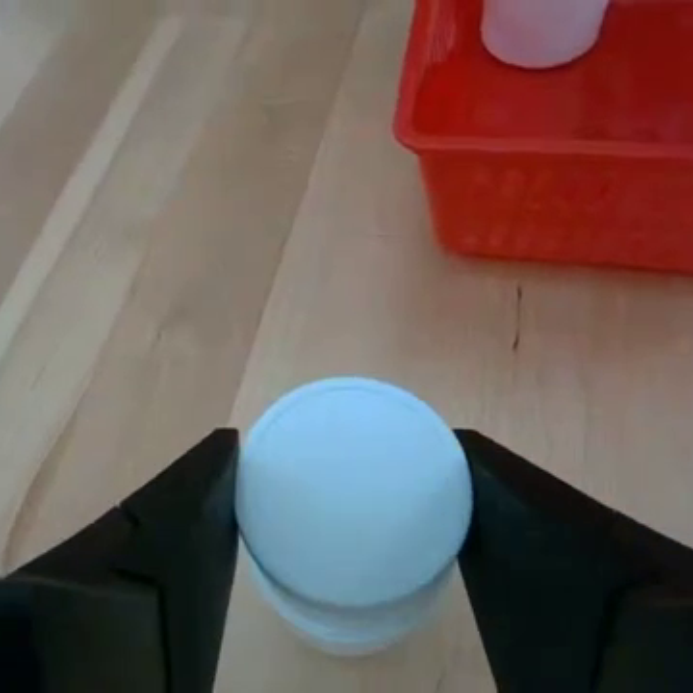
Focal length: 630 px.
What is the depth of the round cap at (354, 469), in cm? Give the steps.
Actual size ≈ 3.6 cm
Edge pixels: (354, 378), (354, 605)
Size in the image = 605 − 378 = 227 px
Depth = focal length × actual size / size in the image = 630 × 3.6 / 227 = 10.0 cm
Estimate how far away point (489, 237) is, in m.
0.181
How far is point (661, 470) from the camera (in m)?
0.157
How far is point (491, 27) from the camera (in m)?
0.219
